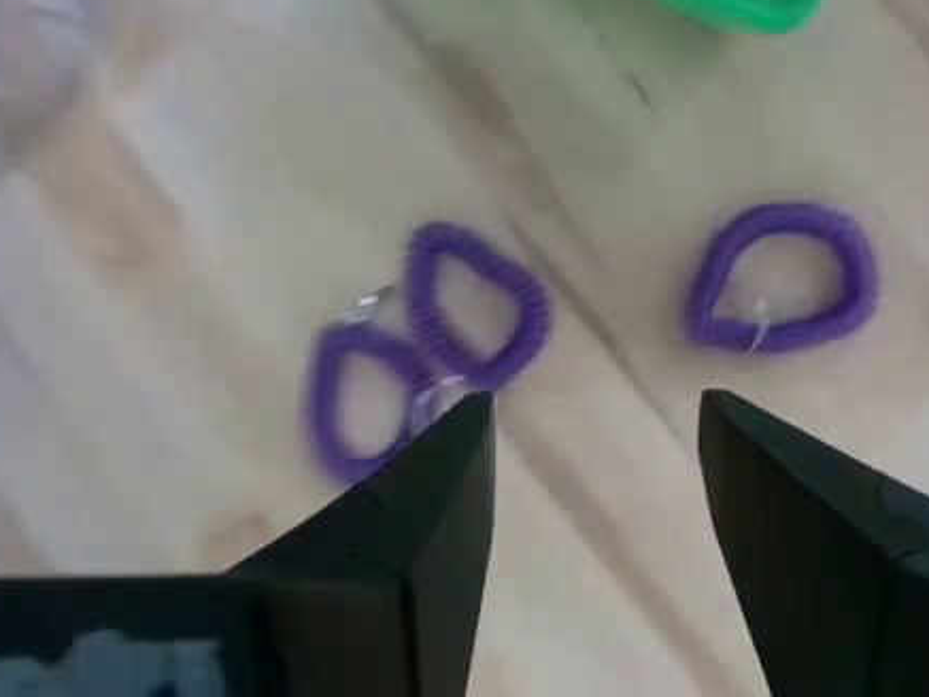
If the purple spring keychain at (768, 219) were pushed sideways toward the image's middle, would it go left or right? left
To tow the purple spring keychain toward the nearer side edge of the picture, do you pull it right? yes
